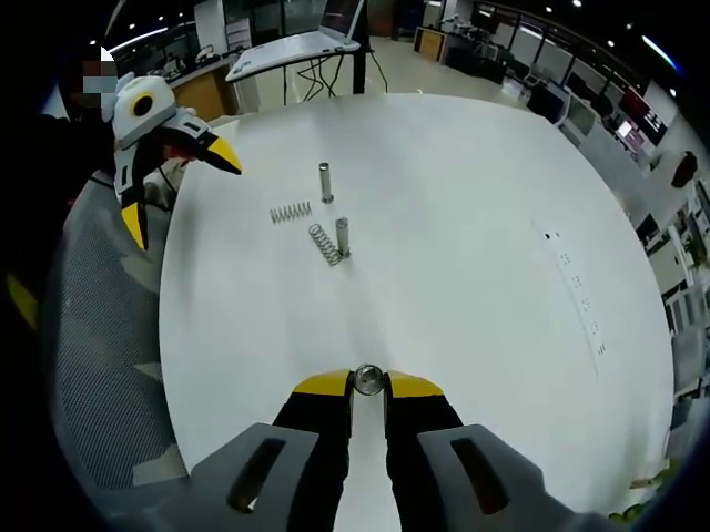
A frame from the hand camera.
[request] Which one is closer up, the point at 477,326 or the point at 434,231?
[reply] The point at 477,326.
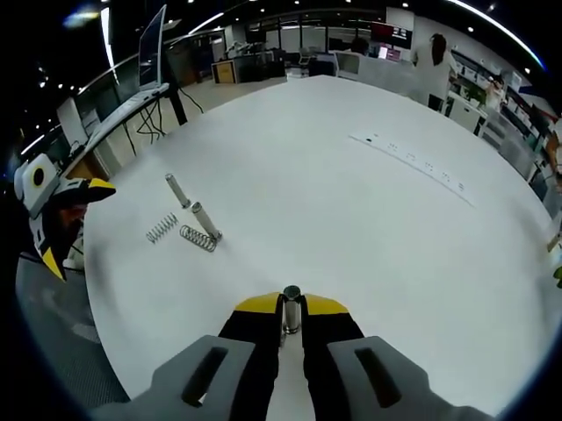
[request] Which one is closer up, the point at 382,251 or the point at 292,199?
[reply] The point at 382,251.
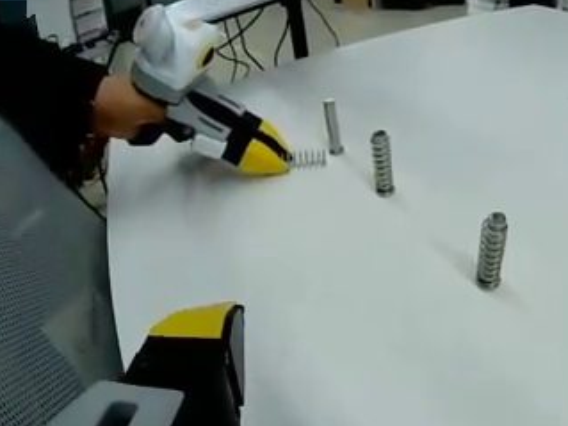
[request] Which one is closer up, the point at 214,120 or the point at 319,255?
[reply] The point at 319,255.
